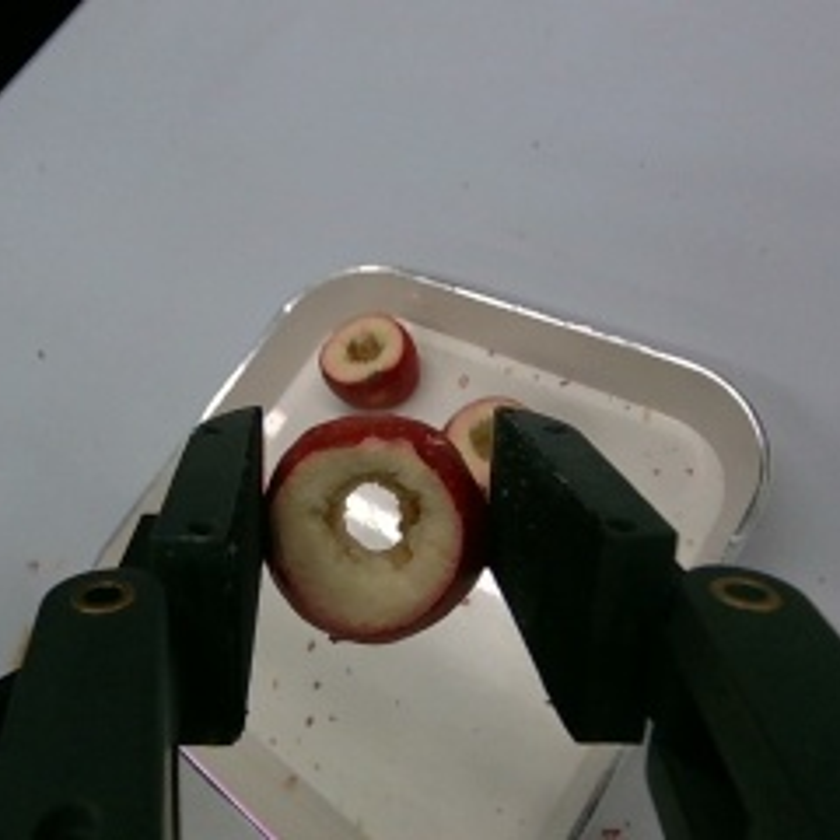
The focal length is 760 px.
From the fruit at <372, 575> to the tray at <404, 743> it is 12.3 cm.
